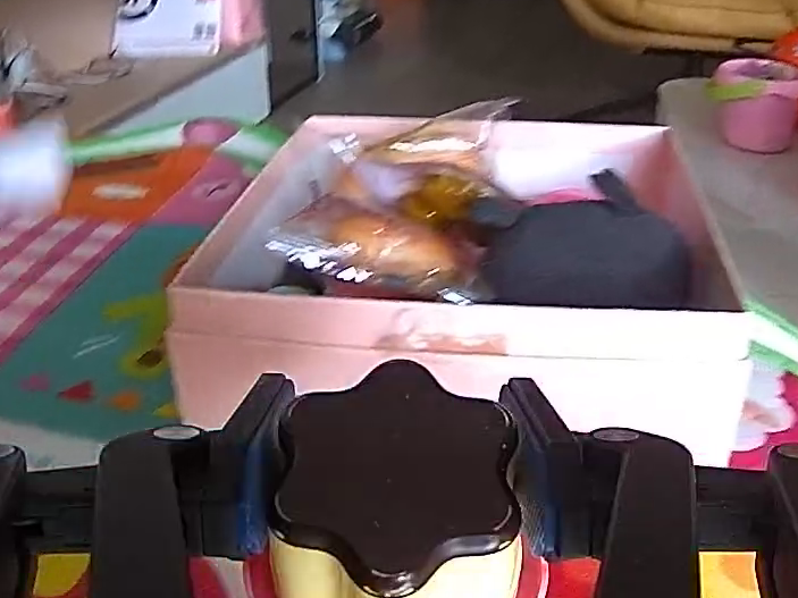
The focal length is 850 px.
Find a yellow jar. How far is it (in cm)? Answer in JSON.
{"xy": [394, 520], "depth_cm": 9.6}
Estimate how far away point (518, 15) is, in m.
3.589
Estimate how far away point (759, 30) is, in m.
1.703
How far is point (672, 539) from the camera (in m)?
0.072
